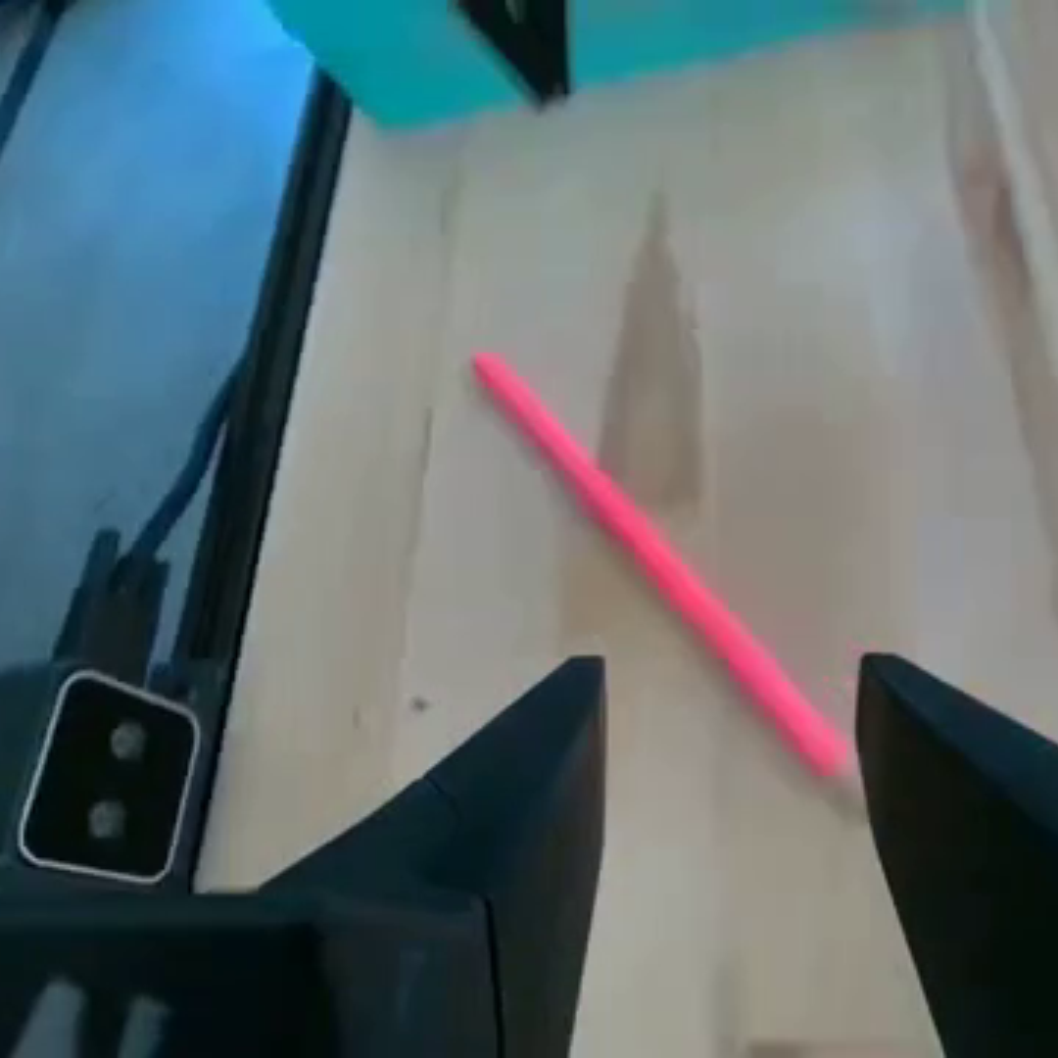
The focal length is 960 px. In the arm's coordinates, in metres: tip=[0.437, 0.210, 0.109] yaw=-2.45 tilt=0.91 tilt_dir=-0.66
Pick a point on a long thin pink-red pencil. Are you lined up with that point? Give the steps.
Long thin pink-red pencil: at (689, 598)
Spot straight below the gripper: (846, 869)
Offset right in the image ≈ -0.032 m
Offset up in the image ≈ 0.066 m
Image right, in the arm's axes = (cos(yaw), sin(yaw)) = (cos(-2.45), sin(-2.45)) = (-0.770, -0.638)
Image up, in the arm's axes = (-sin(yaw), cos(yaw)) = (0.638, -0.770)
Move = offset right × image right + offset up × image up = -0.032 × (-0.770, -0.638) + 0.066 × (0.638, -0.770) = (0.067, -0.030) m
New position = tip + move = (0.437, 0.210) + (0.067, -0.030) = (0.504, 0.180) m
Distance to move = √(0.067² + (-0.030)²) = 0.073 m
Lined up (within 0.02 m)? 0.073 ≥ 0.02, so no
